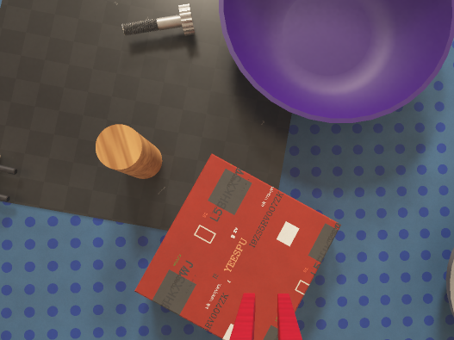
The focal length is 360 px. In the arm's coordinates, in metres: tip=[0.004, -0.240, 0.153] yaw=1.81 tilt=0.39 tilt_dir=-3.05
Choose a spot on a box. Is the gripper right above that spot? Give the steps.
Box: pixel (237, 253)
Spot straight below the gripper: (257, 265)
Gap right in the image ≈ -0.012 m
Gap up in the image ≈ 0.007 m
Image right, in the arm's axes = (cos(yaw), sin(yaw)) = (cos(1.81), sin(1.81)) = (-0.237, 0.972)
Image up, in the arm's axes = (-sin(yaw), cos(yaw)) = (-0.972, -0.237)
Move = gap right × image right + gap up × image up = -0.012 × (-0.237, 0.972) + 0.007 × (-0.972, -0.237) = (-0.004, -0.013) m
Goal = tip + move = (0.004, -0.240) + (-0.004, -0.013) = (0.000, -0.253) m
Length of the move = √((-0.004)² + (-0.013)²) = 0.014 m
Lined up (within 0.02 m)? 0.014 < 0.02, so yes
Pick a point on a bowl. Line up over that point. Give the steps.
Bowl: pixel (338, 48)
Spot straight below the gripper: (257, 265)
Gap right in the image ≈ 0.058 m
Gap up in the image ≈ 0.150 m
Image right, in the arm's axes = (cos(yaw), sin(yaw)) = (cos(1.81), sin(1.81)) = (-0.237, 0.972)
Image up, in the arm's axes = (-sin(yaw), cos(yaw)) = (-0.972, -0.237)
Move = gap right × image right + gap up × image up = 0.058 × (-0.237, 0.972) + 0.150 × (-0.972, -0.237) = (-0.160, 0.021) m
Goal = tip + move = (0.004, -0.240) + (-0.160, 0.021) = (-0.156, -0.219) m
Length of the move = √((-0.160)² + 0.021²) = 0.161 m
Lined up before moving (within 0.02 m)? 0.161 ≥ 0.02, so no
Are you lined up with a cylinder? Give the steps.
Cylinder: pixel (127, 151)
Spot straight below the gripper: (257, 265)
Gap right in the image ≈ -0.075 m
Gap up in the image ≈ 0.066 m
Image right, in the arm's axes = (cos(yaw), sin(yaw)) = (cos(1.81), sin(1.81)) = (-0.237, 0.972)
Image up, in the arm's axes = (-sin(yaw), cos(yaw)) = (-0.972, -0.237)
Move = gap right × image right + gap up × image up = -0.075 × (-0.237, 0.972) + 0.066 × (-0.972, -0.237) = (-0.046, -0.089) m
Goal = tip + move = (0.004, -0.240) + (-0.046, -0.089) = (-0.042, -0.329) m
Length of the move = √((-0.046)² + (-0.089)²) = 0.100 m
Lined up (within 0.02 m)? 0.100 ≥ 0.02, so no
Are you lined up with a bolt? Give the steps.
Bolt: pixel (164, 23)
Spot straight below the gripper: (257, 265)
Gap right in the image ≈ -0.065 m
Gap up in the image ≈ 0.161 m
Image right, in the arm's axes = (cos(yaw), sin(yaw)) = (cos(1.81), sin(1.81)) = (-0.237, 0.972)
Image up, in the arm's axes = (-sin(yaw), cos(yaw)) = (-0.972, -0.237)
Move = gap right × image right + gap up × image up = -0.065 × (-0.237, 0.972) + 0.161 × (-0.972, -0.237) = (-0.141, -0.101) m
Goal = tip + move = (0.004, -0.240) + (-0.141, -0.101) = (-0.137, -0.341) m
Length of the move = √((-0.141)² + (-0.101)²) = 0.173 m
Lined up (within 0.02 m)? 0.173 ≥ 0.02, so no
